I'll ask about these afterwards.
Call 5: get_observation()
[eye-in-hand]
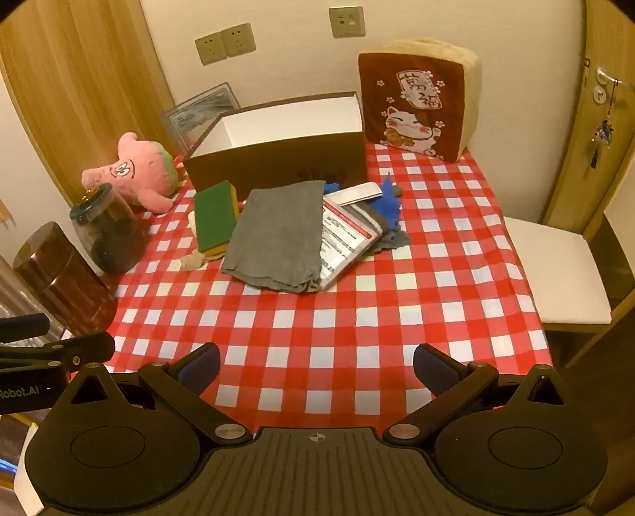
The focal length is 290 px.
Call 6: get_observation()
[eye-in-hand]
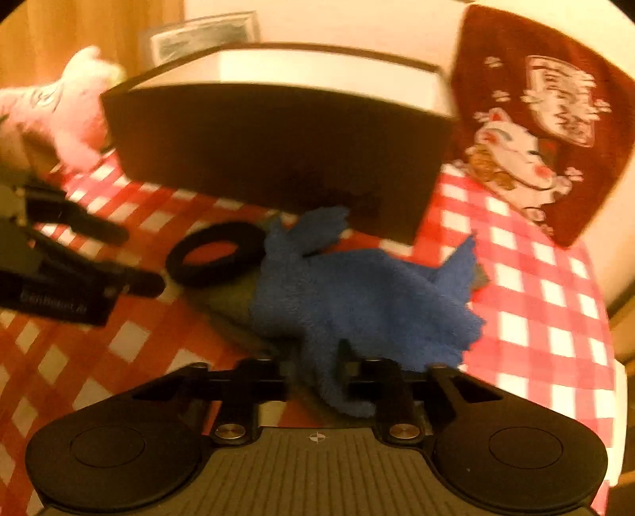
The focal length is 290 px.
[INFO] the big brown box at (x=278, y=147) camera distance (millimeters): 209
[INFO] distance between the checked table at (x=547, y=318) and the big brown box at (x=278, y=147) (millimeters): 268
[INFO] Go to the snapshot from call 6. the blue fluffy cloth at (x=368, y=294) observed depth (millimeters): 186
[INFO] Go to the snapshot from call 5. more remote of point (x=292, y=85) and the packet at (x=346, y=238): point (x=292, y=85)
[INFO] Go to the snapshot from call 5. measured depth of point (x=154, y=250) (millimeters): 524
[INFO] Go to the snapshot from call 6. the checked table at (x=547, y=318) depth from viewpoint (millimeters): 200
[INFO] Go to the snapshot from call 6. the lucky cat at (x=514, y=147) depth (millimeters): 253
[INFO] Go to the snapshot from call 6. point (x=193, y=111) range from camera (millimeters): 202
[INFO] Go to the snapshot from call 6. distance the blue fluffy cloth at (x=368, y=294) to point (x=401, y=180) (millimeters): 85
